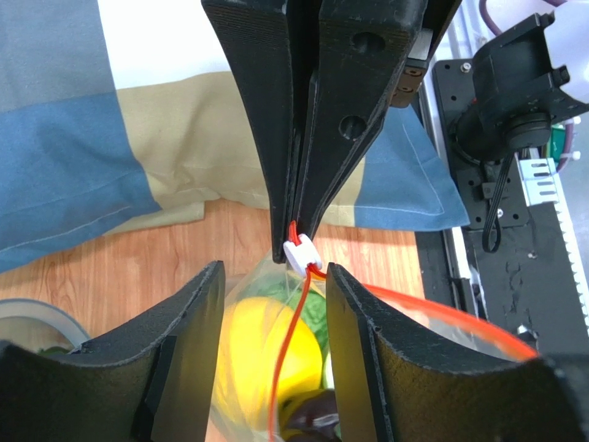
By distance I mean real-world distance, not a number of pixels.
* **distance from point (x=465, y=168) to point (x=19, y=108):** 41 centimetres
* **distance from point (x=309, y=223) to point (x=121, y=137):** 21 centimetres
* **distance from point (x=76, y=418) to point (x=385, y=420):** 5 centimetres
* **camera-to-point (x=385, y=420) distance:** 7 centimetres
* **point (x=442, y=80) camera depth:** 46 centimetres
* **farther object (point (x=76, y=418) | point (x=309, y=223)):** Point (x=309, y=223)
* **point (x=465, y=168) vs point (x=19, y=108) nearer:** Point (x=19, y=108)
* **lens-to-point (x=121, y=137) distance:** 30 centimetres
